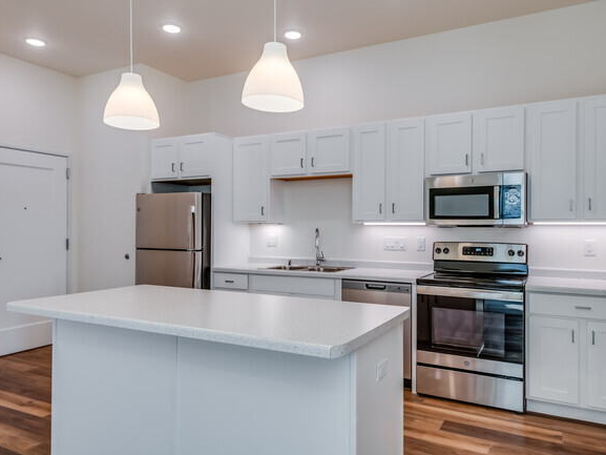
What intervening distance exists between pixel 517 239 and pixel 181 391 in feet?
9.13

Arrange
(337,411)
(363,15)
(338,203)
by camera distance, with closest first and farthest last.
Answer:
(337,411) < (363,15) < (338,203)

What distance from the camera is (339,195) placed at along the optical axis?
4.34 metres

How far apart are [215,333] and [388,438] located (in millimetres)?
871

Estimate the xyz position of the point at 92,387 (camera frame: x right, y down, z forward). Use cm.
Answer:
(-104, 79, 226)

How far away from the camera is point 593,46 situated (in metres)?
3.39

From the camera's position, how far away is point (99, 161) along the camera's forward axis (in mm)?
5028

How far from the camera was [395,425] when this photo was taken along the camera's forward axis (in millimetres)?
1993

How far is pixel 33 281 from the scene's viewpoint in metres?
4.79

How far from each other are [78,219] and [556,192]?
15.9 ft

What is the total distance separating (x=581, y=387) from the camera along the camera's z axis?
289 centimetres

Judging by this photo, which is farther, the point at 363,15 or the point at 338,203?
the point at 338,203

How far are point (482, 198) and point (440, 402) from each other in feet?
5.04

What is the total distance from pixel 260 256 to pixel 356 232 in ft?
3.70

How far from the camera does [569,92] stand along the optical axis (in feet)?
11.3

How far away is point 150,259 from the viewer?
4515mm

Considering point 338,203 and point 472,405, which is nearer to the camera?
point 472,405

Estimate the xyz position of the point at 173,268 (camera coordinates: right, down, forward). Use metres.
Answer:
(-1.24, 0.39, 4.38)

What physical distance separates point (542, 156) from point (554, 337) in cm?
127

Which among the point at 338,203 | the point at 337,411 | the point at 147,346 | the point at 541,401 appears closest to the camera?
the point at 337,411

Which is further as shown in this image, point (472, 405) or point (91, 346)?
point (472, 405)

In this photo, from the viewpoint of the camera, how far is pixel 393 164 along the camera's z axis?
376cm

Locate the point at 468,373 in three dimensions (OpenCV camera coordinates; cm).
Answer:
(118, 104, 320)
